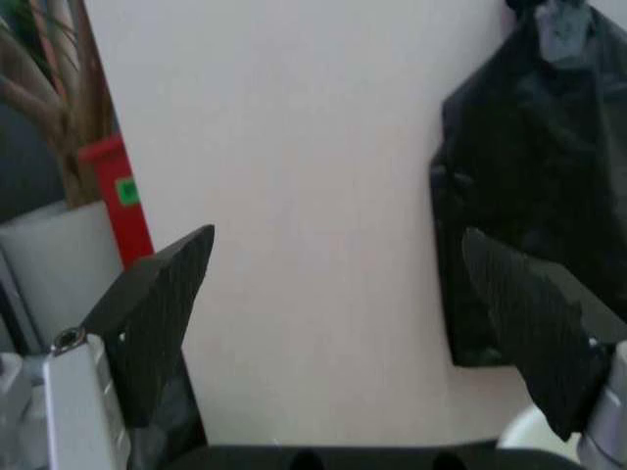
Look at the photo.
If I'm looking through this camera, how far away is point (332, 45)? (Unit: metres)
Answer:
About 0.438 m.
If I'm looking through this camera, how far away is point (554, 399)? (Unit: metres)
Answer:
About 0.083 m.
If I'm looking through this camera, how far away is point (447, 189)? (Unit: metres)
Answer:
About 0.446 m.
